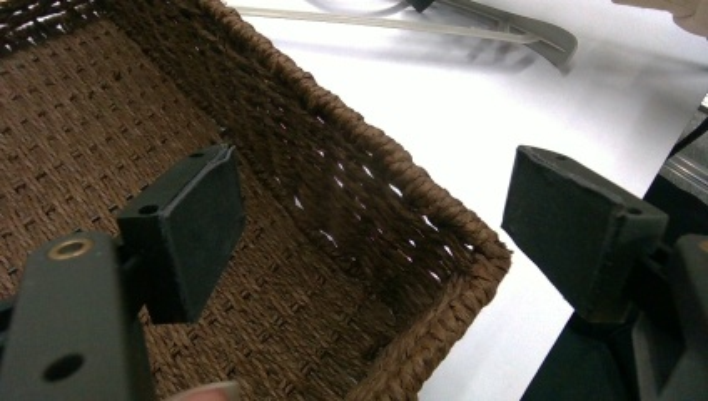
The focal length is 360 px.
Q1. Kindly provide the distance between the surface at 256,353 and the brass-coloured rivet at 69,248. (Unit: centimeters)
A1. 14.5

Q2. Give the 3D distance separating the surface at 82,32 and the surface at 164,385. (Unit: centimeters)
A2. 29.5

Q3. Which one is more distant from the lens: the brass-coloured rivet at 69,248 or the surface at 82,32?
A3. surface at 82,32

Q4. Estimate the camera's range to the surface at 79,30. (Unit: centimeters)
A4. 30.2

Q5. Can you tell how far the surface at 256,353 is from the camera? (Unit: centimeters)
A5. 19.5

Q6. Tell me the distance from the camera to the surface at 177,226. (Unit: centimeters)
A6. 7.3

